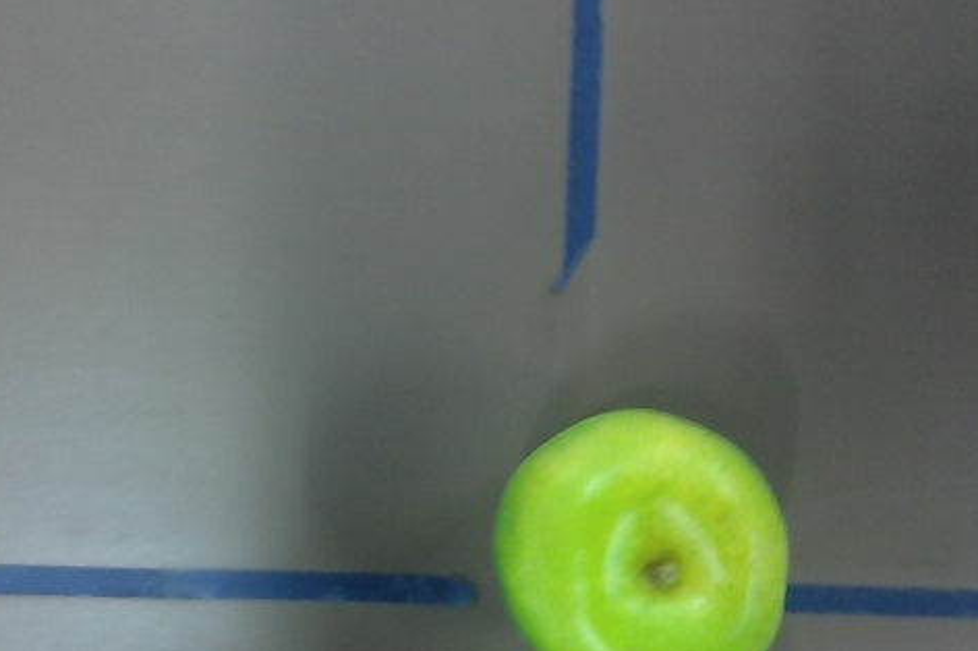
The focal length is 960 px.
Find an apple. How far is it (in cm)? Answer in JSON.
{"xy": [641, 529], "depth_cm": 26.5}
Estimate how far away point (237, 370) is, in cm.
32.1
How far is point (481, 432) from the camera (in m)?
0.321
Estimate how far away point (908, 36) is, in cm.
31.2
